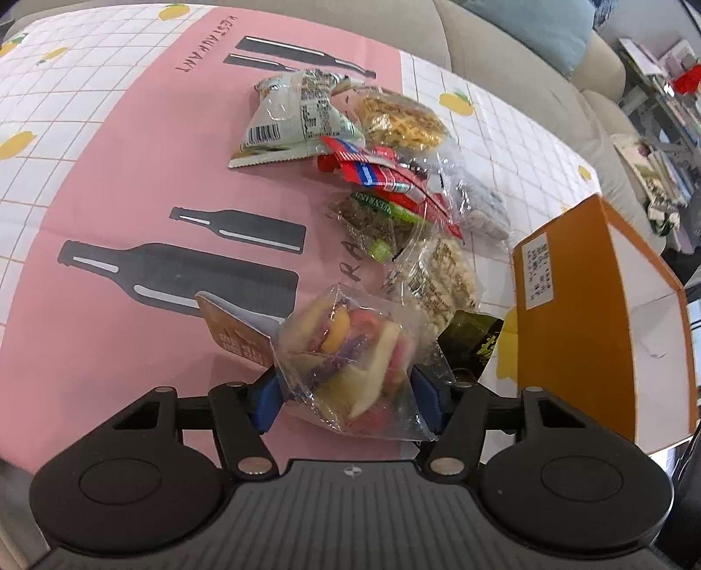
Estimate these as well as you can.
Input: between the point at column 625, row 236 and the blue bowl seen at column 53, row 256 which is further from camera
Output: I don't see any blue bowl in this image.
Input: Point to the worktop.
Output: column 110, row 184
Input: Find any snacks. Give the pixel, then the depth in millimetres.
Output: column 386, row 176, 207 mm
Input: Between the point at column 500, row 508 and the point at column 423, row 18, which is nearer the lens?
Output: The point at column 500, row 508, it seems.
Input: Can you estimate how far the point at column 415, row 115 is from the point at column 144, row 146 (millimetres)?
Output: My estimate is 243 mm.
